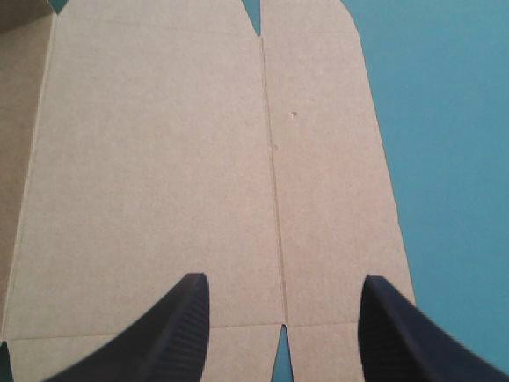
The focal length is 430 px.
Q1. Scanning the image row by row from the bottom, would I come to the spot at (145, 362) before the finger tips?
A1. Yes.

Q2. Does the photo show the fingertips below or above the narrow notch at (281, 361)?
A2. In the photo, the fingertips are above the narrow notch at (281, 361).

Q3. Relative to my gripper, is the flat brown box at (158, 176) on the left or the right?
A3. Left.

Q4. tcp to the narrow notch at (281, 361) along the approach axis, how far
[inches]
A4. Around 5.6 in to go.

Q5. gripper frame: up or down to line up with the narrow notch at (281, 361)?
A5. In the gripper's own frame, pointing straight at the narrow notch at (281, 361) requires the gripper to move down.

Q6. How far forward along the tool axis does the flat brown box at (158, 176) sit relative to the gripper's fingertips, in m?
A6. Approximately 0.232 m.

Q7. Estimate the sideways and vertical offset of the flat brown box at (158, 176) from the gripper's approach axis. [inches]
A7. Move 4.0 in to the left and 1.6 in down.

